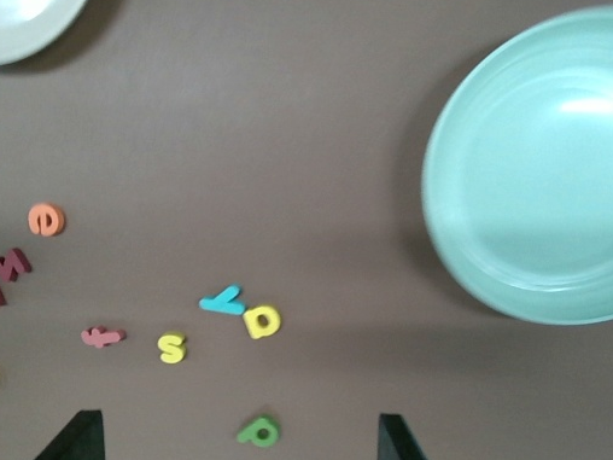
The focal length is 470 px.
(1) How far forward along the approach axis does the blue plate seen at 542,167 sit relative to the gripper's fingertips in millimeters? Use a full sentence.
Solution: Depth-wise, along the approach, the blue plate lies in front of the fingers by 164 millimeters.
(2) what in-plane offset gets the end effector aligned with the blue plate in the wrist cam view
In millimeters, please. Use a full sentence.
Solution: Pointing the fingers straight at the blue plate calls for a shift of 195 millimeters to the right and 101 millimeters up.
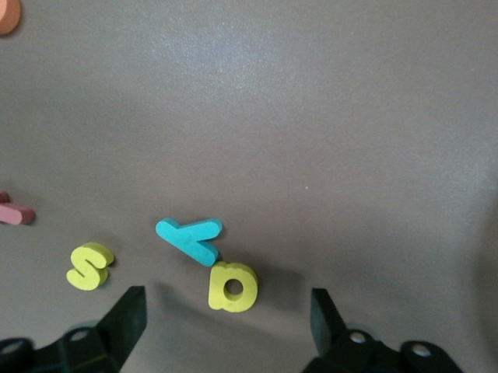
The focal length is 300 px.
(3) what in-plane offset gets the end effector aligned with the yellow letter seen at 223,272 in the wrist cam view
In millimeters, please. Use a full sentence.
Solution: Pointing the fingers straight at the yellow letter seen at 223,272 calls for a shift of 3 millimeters to the left and 17 millimeters up.
